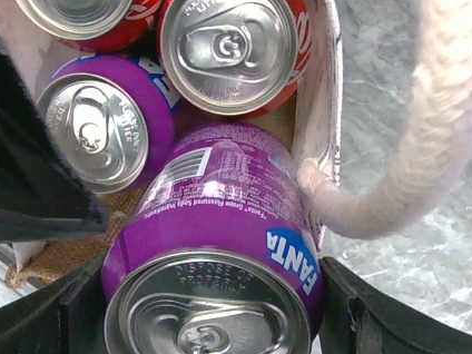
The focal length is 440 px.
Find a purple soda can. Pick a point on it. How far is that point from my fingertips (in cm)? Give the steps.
Where the fingertips would meet: pixel (226, 259), depth ≈ 14.9 cm
Purple soda can: pixel (210, 274), depth ≈ 10.6 cm
Forward = object depth − fingertip depth = 10.6 − 14.9 = -4.3 cm
Right of the fingertips ≈ -0.3 cm
Down from the fingertips ≈ -0.1 cm
Distance = √(forward² + right² + down²) = √((-4.3)² + (-0.3)² + (-0.1)²) = 4.3 cm
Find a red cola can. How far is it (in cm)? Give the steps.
Pixel: (233, 26)
Edges: (158, 37), (311, 37)
Span in the image = 311 − 158 = 153 px
True span ≈ 6.0 cm
Depth = focal length × true span / span in the image = 440 × 6.0 / 153 = 17.3 cm
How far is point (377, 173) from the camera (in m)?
0.301
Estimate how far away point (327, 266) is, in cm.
13.1
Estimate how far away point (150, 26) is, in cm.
18.4
